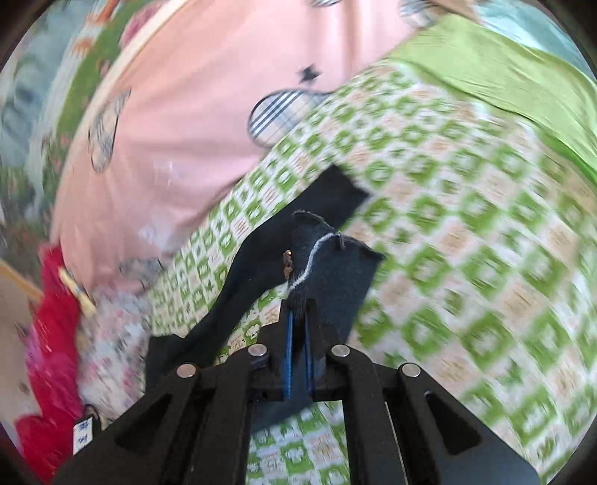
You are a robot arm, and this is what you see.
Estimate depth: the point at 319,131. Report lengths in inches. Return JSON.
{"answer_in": 14.7}
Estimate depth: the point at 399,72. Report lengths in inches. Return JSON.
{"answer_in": 11.3}
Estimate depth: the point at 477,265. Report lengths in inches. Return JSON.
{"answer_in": 6.1}
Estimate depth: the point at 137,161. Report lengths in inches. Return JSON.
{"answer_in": 15.2}
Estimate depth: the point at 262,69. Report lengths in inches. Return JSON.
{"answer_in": 14.1}
